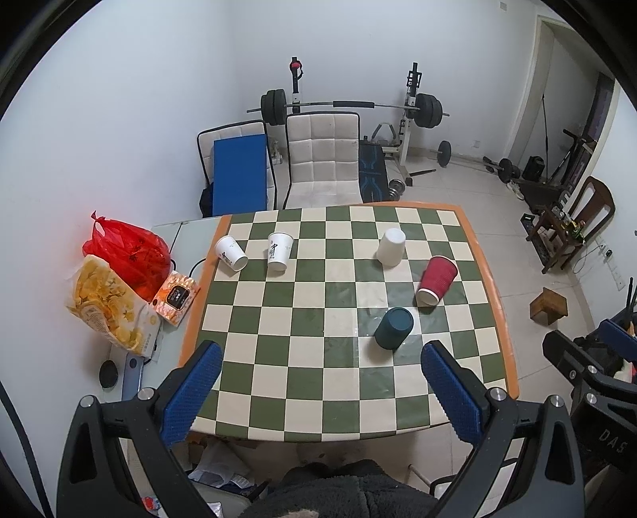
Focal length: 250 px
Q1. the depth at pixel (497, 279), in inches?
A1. It's roughly 57.4 inches from the lens.

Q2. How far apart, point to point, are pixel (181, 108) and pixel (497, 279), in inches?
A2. Just about 88.8 inches.

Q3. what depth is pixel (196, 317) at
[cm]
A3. Around 59.2 centimeters.

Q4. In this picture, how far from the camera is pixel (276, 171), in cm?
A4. Its depth is about 223.5 centimeters.

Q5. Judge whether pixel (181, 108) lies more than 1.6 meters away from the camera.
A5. No

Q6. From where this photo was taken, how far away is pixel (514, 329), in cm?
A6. Roughly 122.5 centimeters from the viewpoint.

